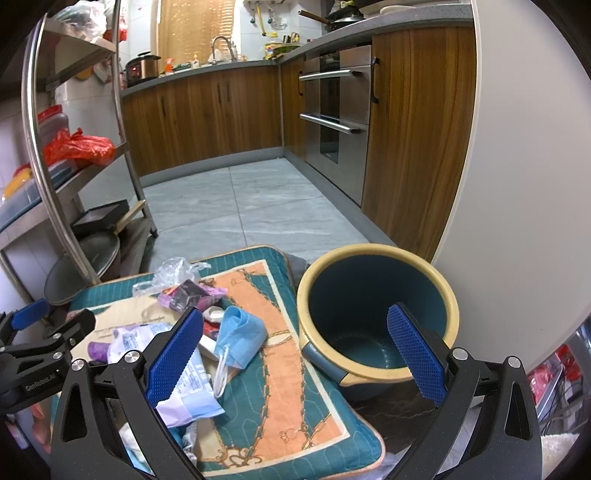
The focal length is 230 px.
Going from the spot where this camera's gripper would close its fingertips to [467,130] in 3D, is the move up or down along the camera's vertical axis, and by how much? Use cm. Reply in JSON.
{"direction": "up", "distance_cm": 26.7}

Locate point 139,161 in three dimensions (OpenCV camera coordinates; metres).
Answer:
(-1.152, -0.611, 1.310)

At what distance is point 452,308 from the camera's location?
283 millimetres

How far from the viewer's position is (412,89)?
0.413 meters

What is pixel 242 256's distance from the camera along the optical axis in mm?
437

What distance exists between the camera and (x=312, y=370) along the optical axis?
260mm

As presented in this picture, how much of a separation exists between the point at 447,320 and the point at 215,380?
341 millimetres

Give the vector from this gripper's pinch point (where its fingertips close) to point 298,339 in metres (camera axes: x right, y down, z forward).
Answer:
(0.003, 0.092, 0.159)

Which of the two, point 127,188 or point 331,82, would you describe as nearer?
point 331,82

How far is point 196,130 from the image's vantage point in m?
1.345

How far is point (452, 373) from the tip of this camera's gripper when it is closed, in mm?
92

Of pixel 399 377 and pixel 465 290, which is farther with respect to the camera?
pixel 465 290

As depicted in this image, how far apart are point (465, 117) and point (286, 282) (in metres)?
0.494

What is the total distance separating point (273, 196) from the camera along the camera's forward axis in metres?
1.166

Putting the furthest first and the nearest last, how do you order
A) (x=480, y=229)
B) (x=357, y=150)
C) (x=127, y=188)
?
1. (x=127, y=188)
2. (x=357, y=150)
3. (x=480, y=229)

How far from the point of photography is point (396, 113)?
1.650 ft

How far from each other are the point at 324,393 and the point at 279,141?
169.5cm

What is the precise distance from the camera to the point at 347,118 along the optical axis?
29.05 inches

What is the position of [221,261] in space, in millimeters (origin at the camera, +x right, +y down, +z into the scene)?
(-147, 33, 430)

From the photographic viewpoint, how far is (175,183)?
1.431 metres

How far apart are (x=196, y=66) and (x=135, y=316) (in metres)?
2.067

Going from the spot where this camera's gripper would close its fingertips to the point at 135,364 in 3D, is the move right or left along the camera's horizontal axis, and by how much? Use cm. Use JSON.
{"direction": "left", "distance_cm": 5.7}

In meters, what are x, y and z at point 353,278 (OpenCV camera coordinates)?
(0.111, 0.067, 0.428)

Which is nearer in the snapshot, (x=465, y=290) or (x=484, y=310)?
(x=484, y=310)

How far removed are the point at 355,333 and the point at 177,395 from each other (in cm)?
43.8

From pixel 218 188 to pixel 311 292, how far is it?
1146mm

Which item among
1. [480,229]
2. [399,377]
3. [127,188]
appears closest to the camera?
[399,377]
